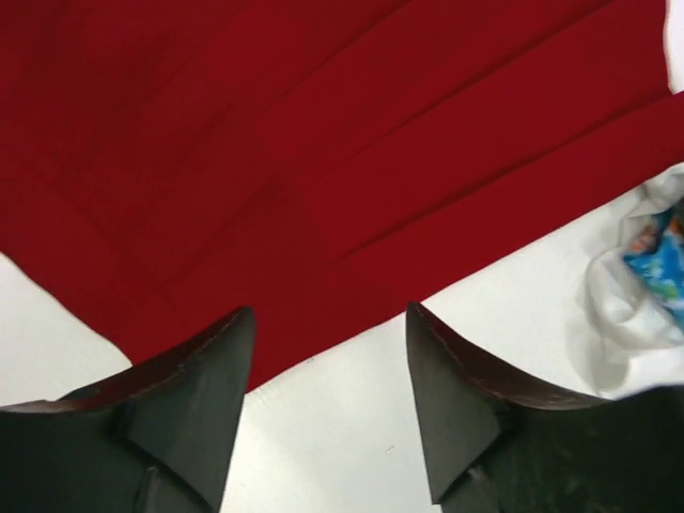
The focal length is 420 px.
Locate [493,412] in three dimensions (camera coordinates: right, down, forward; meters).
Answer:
(0.022, 0.022, 0.061)

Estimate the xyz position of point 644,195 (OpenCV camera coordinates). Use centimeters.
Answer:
(21.8, -4.7, 30.2)

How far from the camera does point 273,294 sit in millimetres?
265

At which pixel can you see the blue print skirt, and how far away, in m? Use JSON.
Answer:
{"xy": [653, 251], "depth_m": 0.273}

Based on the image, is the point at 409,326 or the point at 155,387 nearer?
the point at 155,387

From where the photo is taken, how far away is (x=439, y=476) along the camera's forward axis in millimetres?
97

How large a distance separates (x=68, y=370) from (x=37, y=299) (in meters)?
0.046

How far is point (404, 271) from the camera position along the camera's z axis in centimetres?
27.8

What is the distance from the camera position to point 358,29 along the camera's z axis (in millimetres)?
242

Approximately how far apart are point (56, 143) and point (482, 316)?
0.284 metres

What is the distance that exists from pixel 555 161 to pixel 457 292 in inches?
4.33

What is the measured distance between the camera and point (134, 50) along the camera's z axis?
0.741 ft

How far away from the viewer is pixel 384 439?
299 mm

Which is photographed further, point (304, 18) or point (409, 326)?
point (304, 18)

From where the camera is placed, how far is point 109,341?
25.5cm

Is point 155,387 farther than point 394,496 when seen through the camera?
No

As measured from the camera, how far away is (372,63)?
247 millimetres

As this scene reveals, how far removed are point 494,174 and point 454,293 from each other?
0.083 meters
